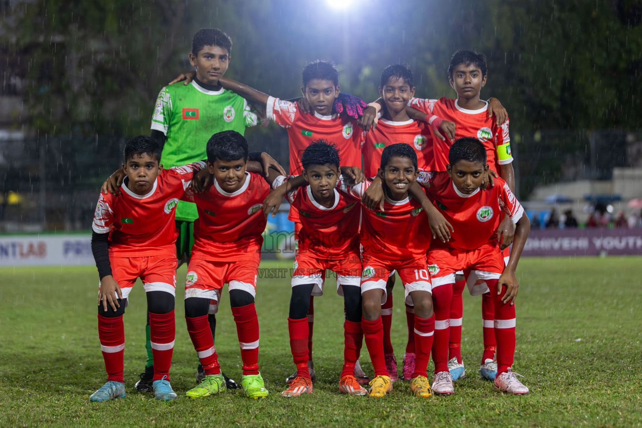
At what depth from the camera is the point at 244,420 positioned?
3.11 metres

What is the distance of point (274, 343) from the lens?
5766 millimetres

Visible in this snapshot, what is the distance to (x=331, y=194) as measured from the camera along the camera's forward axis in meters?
3.99

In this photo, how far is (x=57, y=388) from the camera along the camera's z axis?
13.2 feet

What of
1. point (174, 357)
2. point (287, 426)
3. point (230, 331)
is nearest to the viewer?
point (287, 426)

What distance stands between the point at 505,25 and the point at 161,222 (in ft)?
56.5

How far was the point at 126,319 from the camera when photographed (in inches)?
292

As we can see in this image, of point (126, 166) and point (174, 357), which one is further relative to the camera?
point (174, 357)

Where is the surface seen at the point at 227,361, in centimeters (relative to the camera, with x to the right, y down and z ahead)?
(-80, 127, 499)

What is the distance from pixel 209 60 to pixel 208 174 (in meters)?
1.03

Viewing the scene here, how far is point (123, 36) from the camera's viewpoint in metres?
19.4

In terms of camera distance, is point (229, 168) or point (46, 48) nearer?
point (229, 168)

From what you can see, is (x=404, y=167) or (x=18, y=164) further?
(x=18, y=164)

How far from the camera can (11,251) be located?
15891mm

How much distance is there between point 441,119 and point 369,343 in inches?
68.7

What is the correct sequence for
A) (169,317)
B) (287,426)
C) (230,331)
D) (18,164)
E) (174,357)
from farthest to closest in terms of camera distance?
(18,164)
(230,331)
(174,357)
(169,317)
(287,426)

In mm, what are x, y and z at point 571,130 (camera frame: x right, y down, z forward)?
(8412, -2814, 19484)

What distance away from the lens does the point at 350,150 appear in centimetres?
452

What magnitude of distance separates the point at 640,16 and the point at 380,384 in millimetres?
19504

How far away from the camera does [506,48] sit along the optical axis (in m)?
18.7

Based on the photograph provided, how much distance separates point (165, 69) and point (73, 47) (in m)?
2.99

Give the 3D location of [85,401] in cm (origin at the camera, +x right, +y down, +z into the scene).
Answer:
(-147, 117, 363)

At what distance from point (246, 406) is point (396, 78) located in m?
2.62
